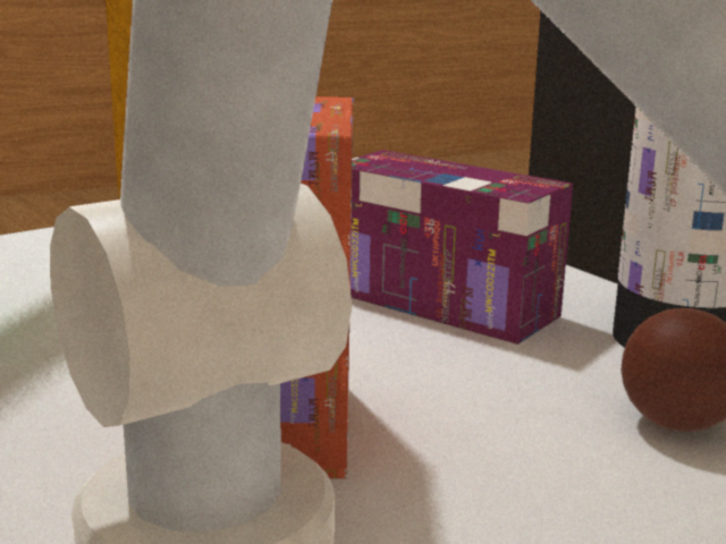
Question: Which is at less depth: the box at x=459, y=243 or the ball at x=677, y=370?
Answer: ball

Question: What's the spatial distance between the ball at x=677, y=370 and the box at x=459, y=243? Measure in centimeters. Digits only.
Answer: 19.1

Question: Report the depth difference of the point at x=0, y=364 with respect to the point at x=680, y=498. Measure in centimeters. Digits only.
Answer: 13.0

